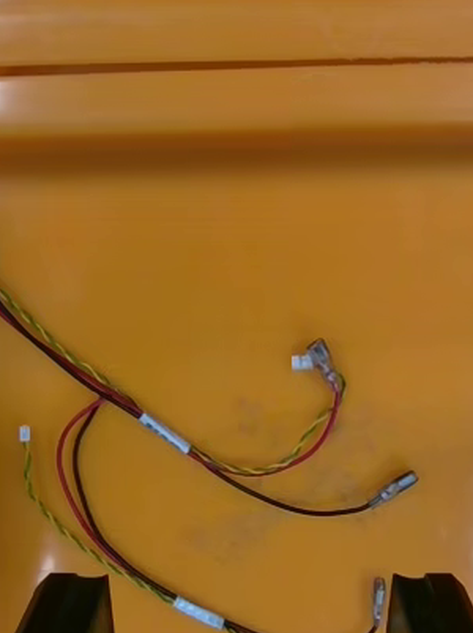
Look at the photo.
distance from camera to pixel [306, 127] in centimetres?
15.9 centimetres
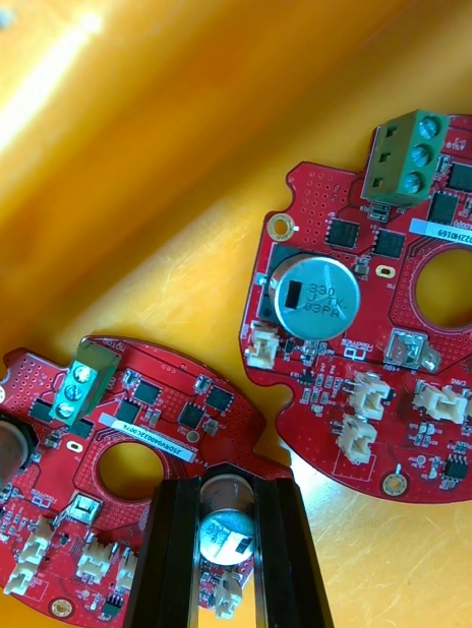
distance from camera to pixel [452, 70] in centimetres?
8.3 centimetres
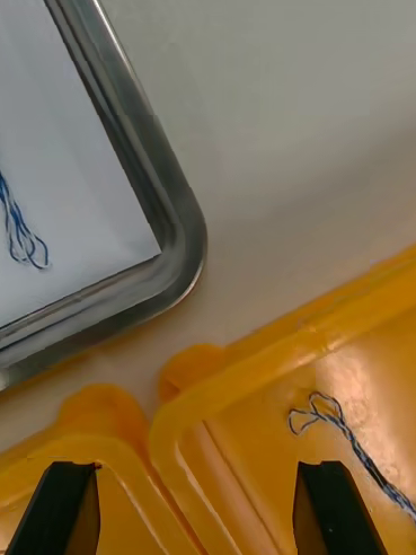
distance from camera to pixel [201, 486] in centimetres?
20.9 centimetres
